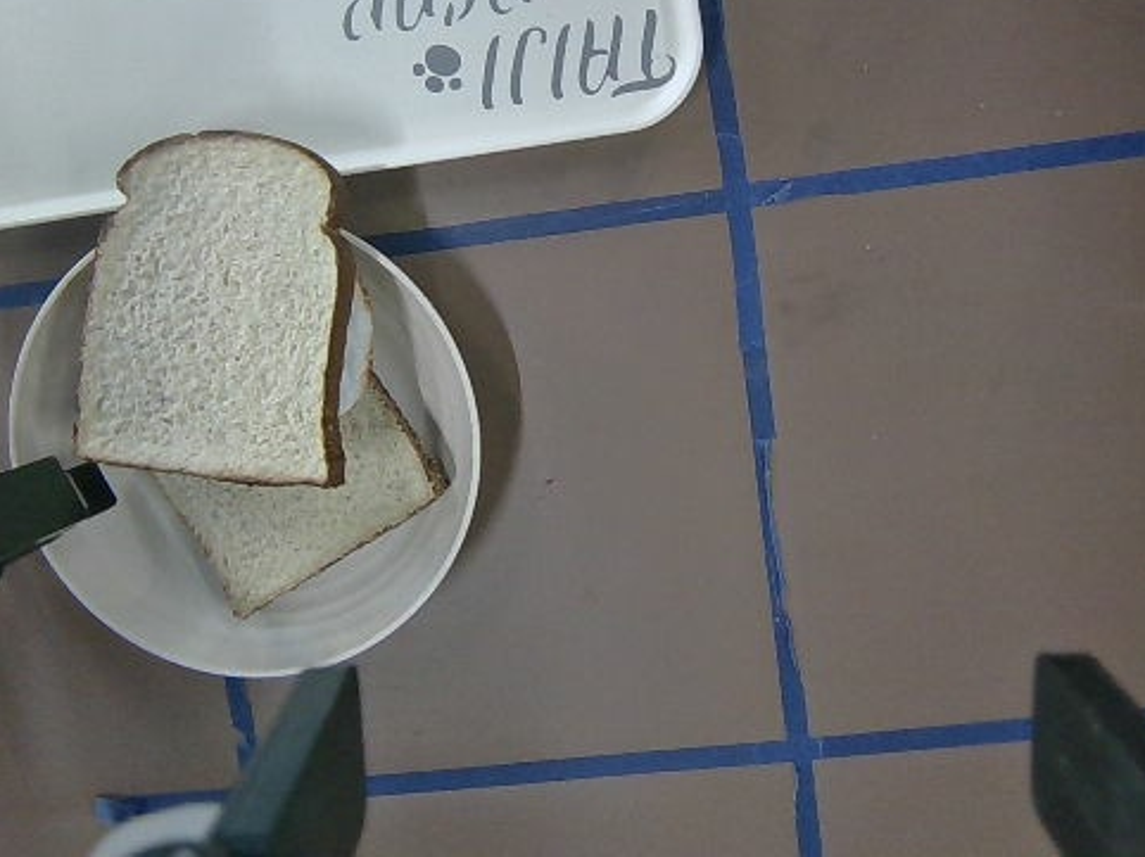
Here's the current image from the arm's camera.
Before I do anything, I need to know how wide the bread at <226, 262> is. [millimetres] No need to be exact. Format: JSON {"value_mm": 103}
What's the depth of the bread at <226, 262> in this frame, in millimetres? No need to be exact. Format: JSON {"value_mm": 428}
